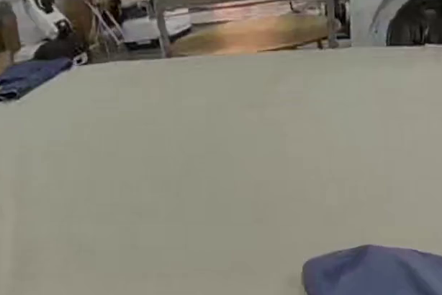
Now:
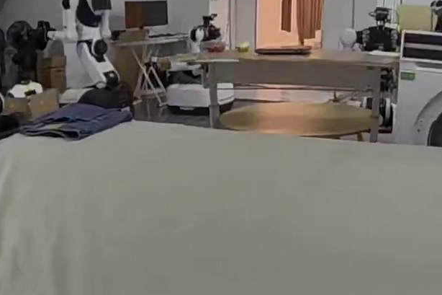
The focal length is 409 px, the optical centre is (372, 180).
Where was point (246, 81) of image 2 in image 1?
[192, 4]
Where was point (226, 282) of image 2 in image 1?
[153, 229]
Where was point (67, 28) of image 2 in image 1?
out of view
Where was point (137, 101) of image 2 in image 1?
[94, 44]
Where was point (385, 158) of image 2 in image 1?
[335, 64]
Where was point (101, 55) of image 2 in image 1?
[49, 7]
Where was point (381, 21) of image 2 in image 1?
out of view
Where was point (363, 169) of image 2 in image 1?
[309, 79]
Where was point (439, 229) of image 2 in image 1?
[389, 137]
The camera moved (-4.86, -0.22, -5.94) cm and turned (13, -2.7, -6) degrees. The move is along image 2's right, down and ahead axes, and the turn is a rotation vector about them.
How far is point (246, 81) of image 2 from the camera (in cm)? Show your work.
In image 1: (192, 4)
Lens distortion: too large to triangulate
Depth ≈ 158.9 cm
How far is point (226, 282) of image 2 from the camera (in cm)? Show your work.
In image 1: (153, 229)
Lens distortion: too large to triangulate
Depth ≈ 41.4 cm
